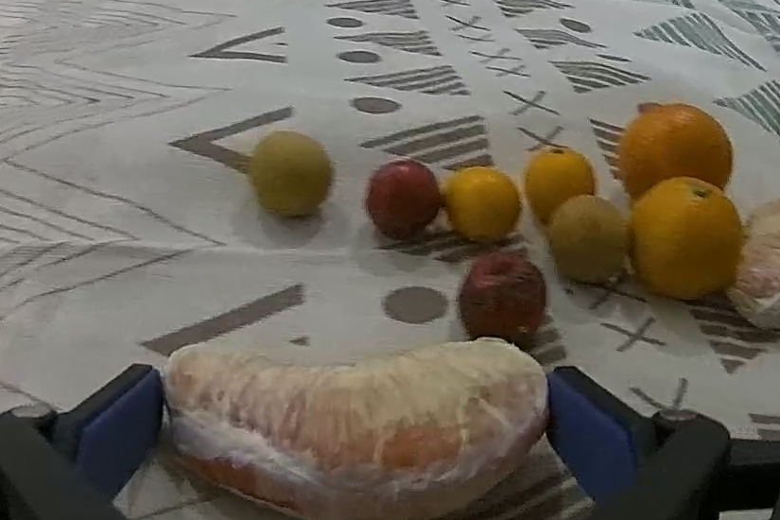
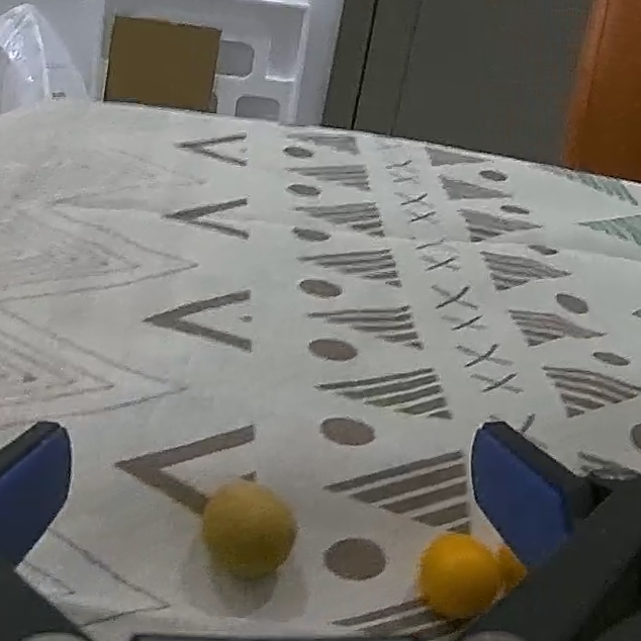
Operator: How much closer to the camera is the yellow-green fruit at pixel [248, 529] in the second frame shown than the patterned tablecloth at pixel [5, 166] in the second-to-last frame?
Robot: 0.031 m
